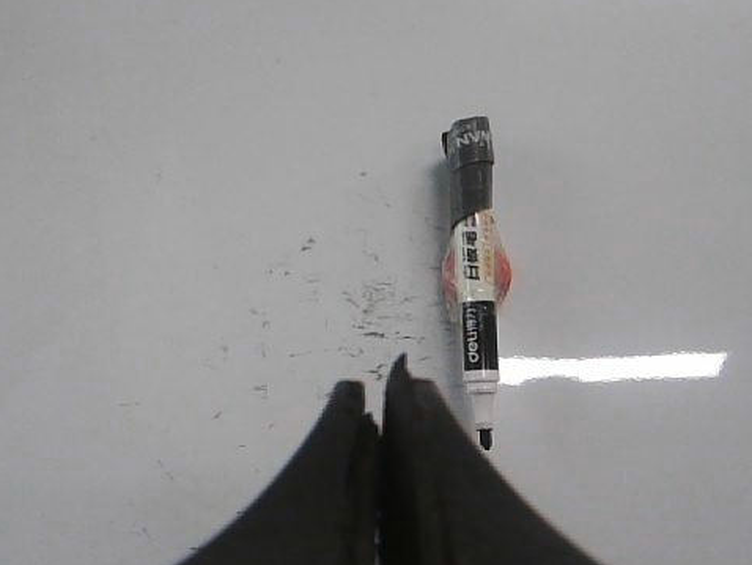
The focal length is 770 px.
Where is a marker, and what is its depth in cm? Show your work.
Location: (475, 266)
Opposite edges: (455, 121), (494, 393)
Size in pixels = √((494 − 455)² + (393 − 121)²) = 275 px
True size ≈ 11.5 cm
Distance from the camera = focal length × true size / size in pixels = 770 × 11.5 / 275 = 32.2 cm
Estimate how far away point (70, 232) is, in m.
0.348
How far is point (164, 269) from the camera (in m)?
0.344
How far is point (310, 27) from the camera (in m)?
0.366
